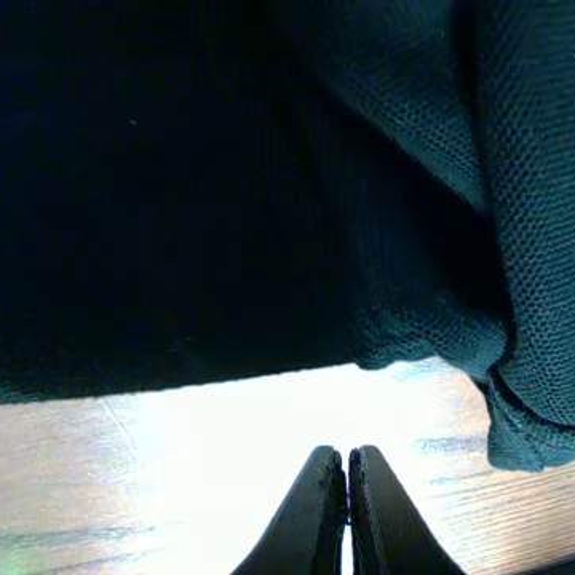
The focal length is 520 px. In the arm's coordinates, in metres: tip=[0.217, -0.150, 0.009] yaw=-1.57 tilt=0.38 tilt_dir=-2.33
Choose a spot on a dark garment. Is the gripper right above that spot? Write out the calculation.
Dark garment: at (181, 192)
Going straight down, the gripper lands at: (315, 381)
Offset right in the image ≈ -0.018 m
Offset up in the image ≈ 0.052 m
Image right, in the arm's axes = (cos(yaw), sin(yaw)) = (cos(-1.57), sin(-1.57)) = (0.001, -1.000)
Image up, in the arm's axes = (-sin(yaw), cos(yaw)) = (1.000, 0.001)
Move = offset right × image right + offset up × image up = -0.018 × (0.001, -1.000) + 0.052 × (1.000, 0.001) = (0.052, 0.018) m
New position = tip + move = (0.217, -0.150) + (0.052, 0.018) = (0.269, -0.132) m
Distance to move = √(0.052² + 0.018²) = 0.055 m
Lined up (within 0.02 m)? 0.055 ≥ 0.02, so no
